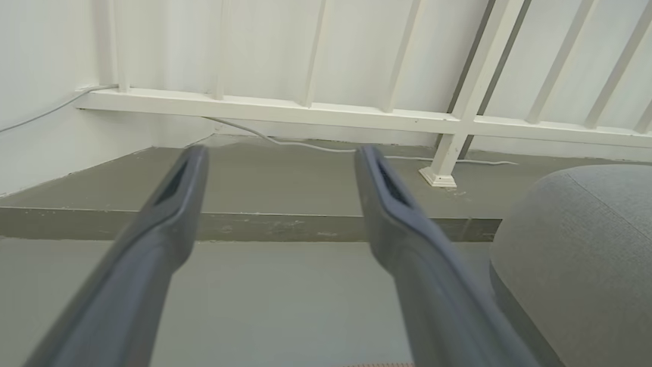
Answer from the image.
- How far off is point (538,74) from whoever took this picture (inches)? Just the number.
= 43.7
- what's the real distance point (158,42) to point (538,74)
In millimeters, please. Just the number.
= 1031
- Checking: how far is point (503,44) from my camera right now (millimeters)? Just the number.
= 835
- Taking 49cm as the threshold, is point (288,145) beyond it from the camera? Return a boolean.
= True
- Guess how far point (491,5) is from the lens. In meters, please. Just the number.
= 1.010
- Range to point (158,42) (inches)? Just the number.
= 29.3
